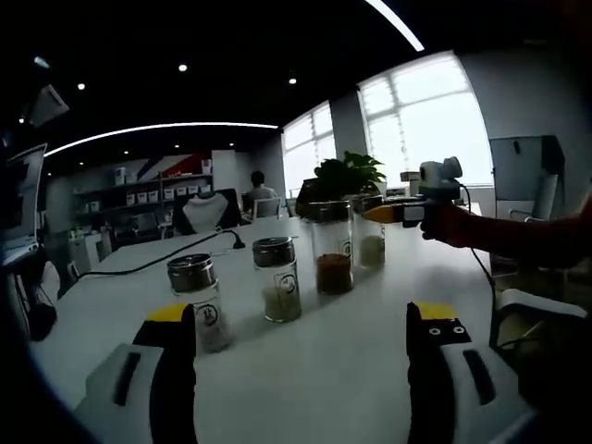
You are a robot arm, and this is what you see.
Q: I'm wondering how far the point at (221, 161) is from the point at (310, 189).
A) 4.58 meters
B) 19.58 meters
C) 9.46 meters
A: A) 4.58 meters
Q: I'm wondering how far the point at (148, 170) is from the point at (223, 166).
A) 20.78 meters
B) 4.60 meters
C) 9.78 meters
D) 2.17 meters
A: D) 2.17 meters
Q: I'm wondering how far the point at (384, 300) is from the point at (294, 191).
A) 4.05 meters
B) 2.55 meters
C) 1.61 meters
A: A) 4.05 meters
